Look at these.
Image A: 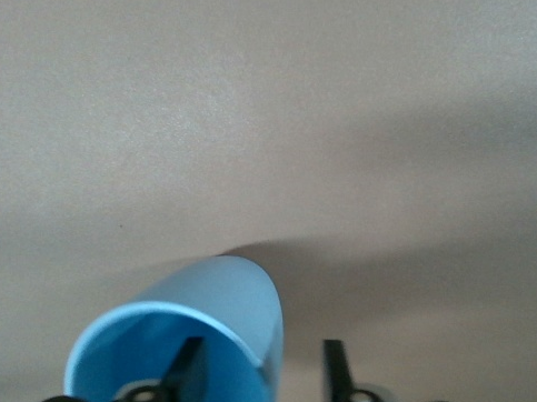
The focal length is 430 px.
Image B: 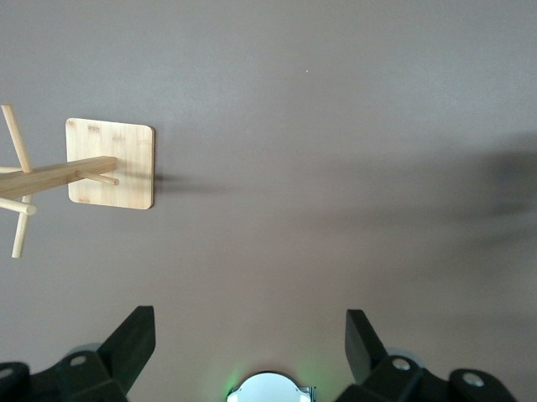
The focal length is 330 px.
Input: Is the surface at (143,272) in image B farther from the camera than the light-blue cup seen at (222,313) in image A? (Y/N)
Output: Y
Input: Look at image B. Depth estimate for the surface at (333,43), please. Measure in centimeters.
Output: about 56.7 centimetres
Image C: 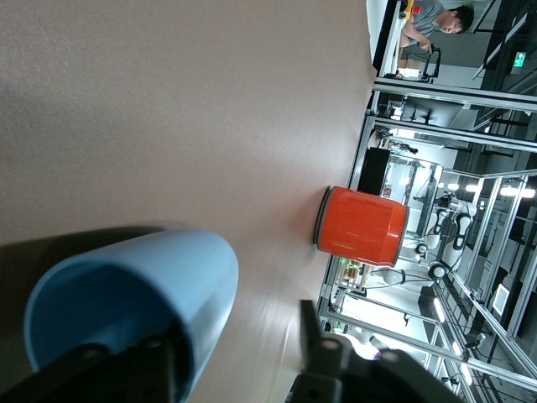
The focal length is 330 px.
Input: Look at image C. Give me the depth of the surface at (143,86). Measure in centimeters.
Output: about 17.4 centimetres
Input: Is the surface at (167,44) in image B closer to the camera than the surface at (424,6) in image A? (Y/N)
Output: N
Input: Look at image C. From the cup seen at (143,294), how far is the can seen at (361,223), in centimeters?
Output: about 65.6 centimetres
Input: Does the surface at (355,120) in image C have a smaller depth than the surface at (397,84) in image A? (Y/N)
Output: N
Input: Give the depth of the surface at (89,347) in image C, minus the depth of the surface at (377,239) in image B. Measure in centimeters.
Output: -53.7 centimetres
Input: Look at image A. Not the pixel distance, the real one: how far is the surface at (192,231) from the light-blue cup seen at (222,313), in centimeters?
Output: about 10.7 centimetres
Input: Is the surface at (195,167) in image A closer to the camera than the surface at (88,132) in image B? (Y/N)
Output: Y
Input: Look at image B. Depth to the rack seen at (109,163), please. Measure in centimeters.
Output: about 58.6 centimetres
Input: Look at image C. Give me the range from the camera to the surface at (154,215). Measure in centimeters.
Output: about 21.0 centimetres
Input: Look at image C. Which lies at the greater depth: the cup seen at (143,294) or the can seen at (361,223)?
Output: the can
